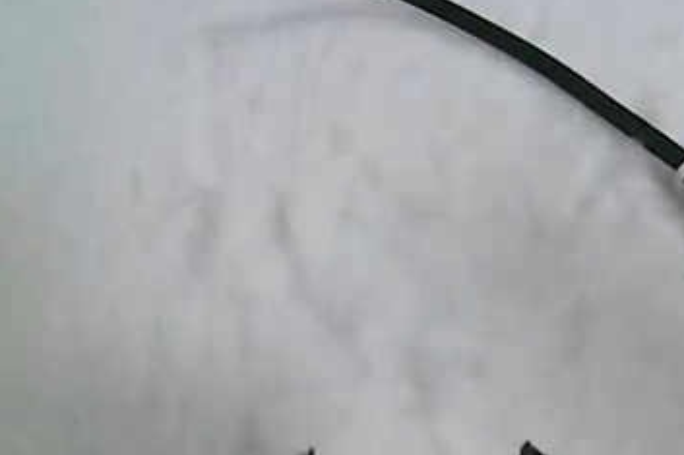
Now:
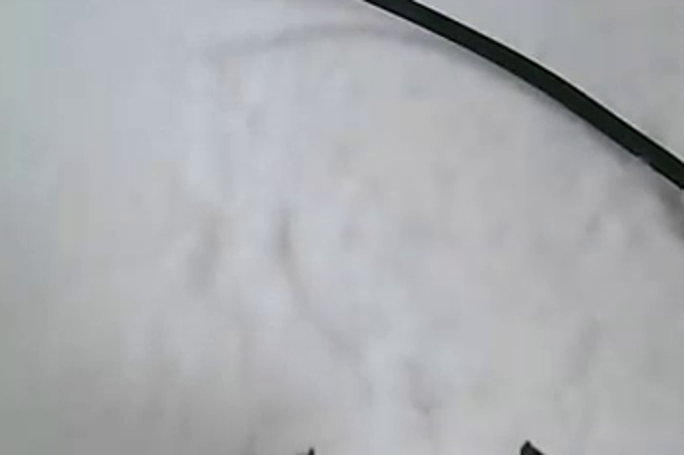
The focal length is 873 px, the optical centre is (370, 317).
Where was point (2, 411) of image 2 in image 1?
[4, 392]
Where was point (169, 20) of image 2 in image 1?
[166, 3]
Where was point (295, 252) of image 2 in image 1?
[292, 234]
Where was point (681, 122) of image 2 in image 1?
[675, 104]
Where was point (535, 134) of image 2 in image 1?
[531, 116]
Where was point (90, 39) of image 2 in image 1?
[87, 22]
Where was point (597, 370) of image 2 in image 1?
[591, 350]
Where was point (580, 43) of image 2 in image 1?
[575, 25]
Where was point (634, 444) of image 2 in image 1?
[627, 422]
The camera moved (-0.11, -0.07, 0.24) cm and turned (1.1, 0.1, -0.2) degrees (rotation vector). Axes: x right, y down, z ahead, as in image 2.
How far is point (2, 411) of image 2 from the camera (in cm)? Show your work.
Same point in image 1: (4, 392)
Lens distortion: small
Corrected for the turn = (4, 392) rotated by (-1.1, -0.1, 0.2) degrees = (1, 408)
Parallax in y = 408 - 411 = -3 px, too small to triangulate
Depth by eye ≈ 21.6 cm
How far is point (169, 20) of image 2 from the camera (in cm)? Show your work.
Same point in image 1: (166, 3)
Lens distortion: small
Corrected for the turn = (166, 3) rotated by (-1.1, -0.1, 0.2) degrees = (167, 21)
Parallax in x = 167 - 169 = -2 px, too small to triangulate
Depth by eye ≈ 24.5 cm
